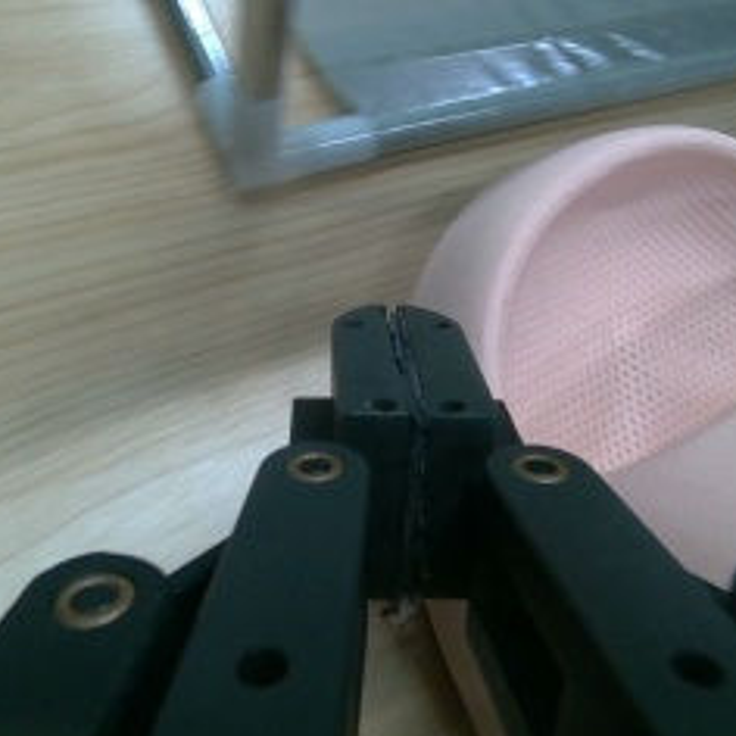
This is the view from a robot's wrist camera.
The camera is 0.124 m above the table.
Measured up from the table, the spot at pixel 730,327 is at 0.000 m.
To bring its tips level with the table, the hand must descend 0.031 m.
